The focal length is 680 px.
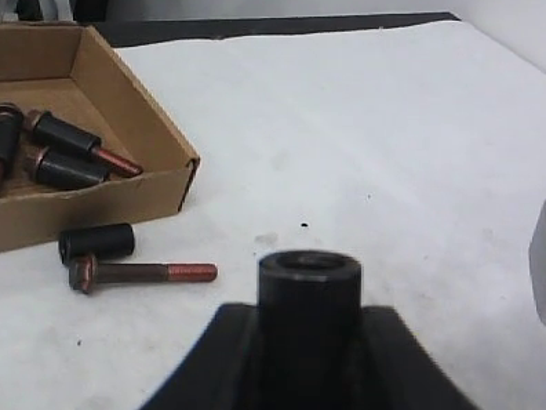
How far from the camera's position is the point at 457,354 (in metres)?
0.378

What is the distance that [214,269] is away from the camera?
36.6 centimetres

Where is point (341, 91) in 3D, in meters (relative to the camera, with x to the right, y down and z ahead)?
(0.060, -0.099, 0.590)

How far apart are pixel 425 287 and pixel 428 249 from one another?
1.55 inches

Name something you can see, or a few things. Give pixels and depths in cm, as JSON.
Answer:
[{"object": "sleeve", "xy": [309, 286], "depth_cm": 10.7}]

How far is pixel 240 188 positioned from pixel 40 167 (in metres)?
0.123

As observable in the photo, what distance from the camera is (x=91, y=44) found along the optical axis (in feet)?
1.488

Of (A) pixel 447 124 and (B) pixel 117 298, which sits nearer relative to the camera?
(B) pixel 117 298

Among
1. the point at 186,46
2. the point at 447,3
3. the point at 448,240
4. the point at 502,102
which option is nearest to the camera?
the point at 448,240

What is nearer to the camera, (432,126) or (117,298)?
(117,298)

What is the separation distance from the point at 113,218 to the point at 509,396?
23.2 centimetres

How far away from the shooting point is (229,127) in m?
0.494

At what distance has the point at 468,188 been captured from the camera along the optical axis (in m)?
0.521

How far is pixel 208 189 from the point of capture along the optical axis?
431 millimetres

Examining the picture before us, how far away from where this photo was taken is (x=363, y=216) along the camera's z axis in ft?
1.491

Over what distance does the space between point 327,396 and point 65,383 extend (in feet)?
0.718

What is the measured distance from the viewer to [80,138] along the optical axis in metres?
0.405

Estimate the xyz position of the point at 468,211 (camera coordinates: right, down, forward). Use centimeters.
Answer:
(14.3, 0.5, 49.5)
